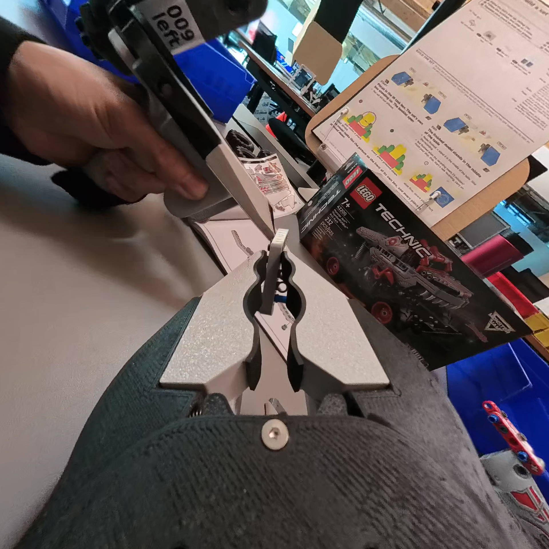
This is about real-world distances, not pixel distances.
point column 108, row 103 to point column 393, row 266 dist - 32.0 cm
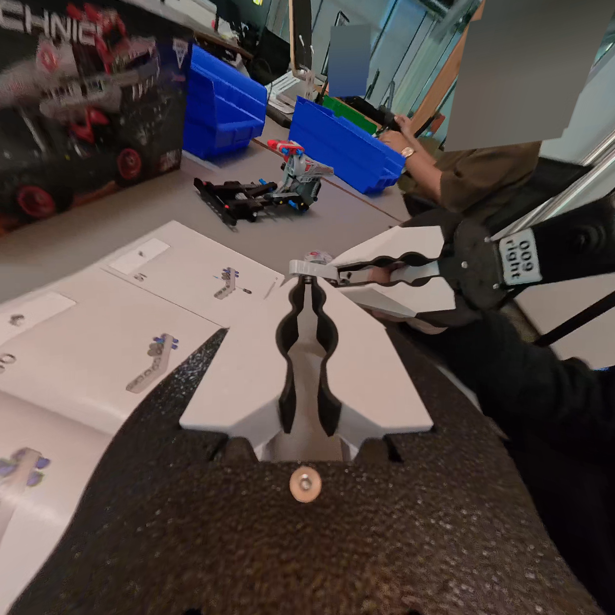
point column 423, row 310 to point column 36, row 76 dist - 28.2 cm
